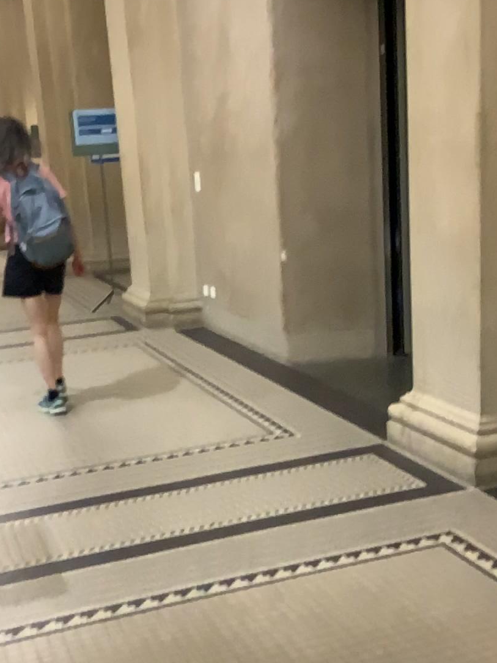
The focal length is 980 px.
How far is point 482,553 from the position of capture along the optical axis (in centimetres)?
336

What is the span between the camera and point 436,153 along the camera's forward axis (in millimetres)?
4193

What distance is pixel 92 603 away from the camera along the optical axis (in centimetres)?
315

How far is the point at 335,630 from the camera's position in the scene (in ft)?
9.49

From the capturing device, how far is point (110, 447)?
15.6 ft

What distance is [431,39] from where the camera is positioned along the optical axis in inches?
160

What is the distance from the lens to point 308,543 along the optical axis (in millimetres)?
3536

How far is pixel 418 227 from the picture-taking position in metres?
4.41

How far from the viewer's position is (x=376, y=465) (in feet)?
14.1
